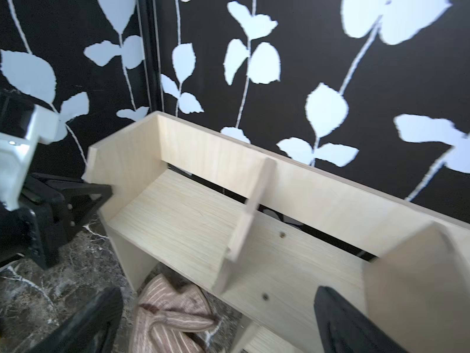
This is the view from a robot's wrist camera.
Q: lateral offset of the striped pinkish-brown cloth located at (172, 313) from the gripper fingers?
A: Looks like 3.9 in left.
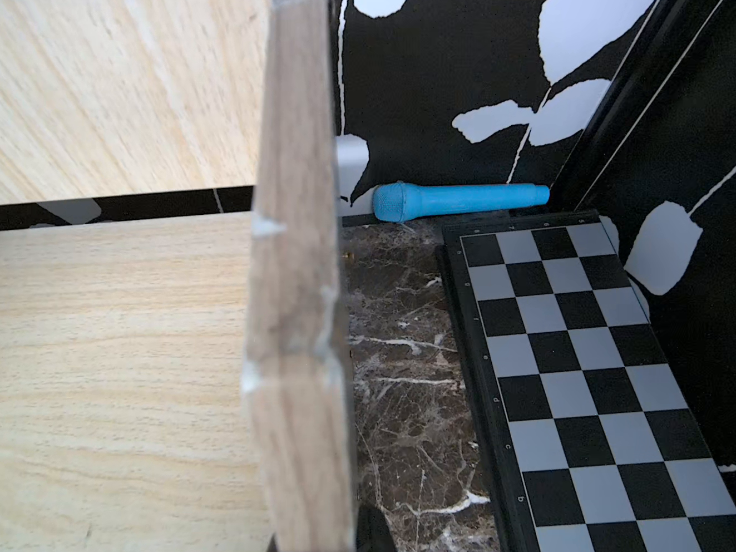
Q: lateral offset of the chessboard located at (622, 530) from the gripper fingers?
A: Looks like 9.3 in right.
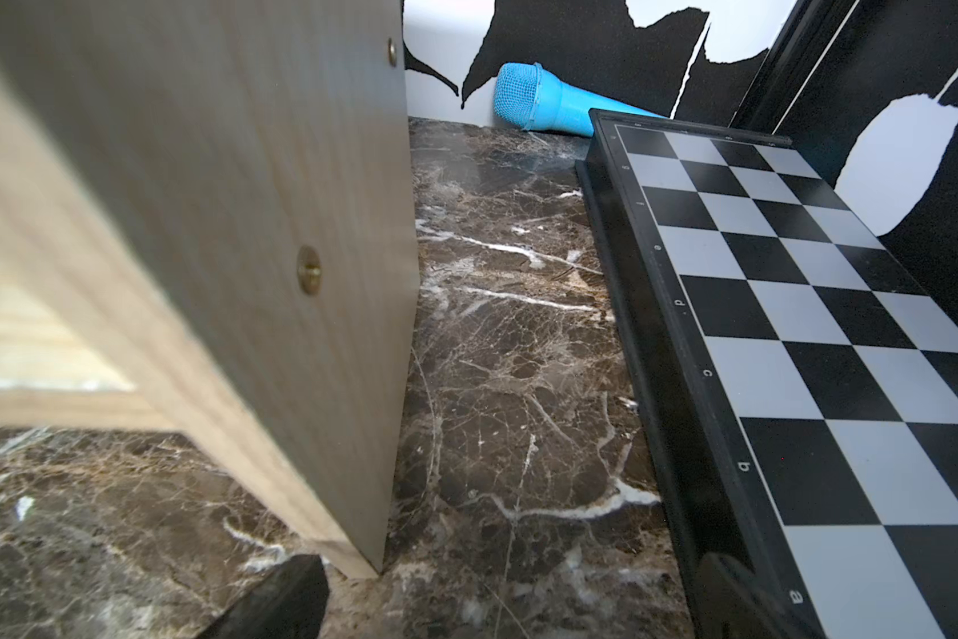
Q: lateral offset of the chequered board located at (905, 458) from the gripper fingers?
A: Looks like 6.4 in right.
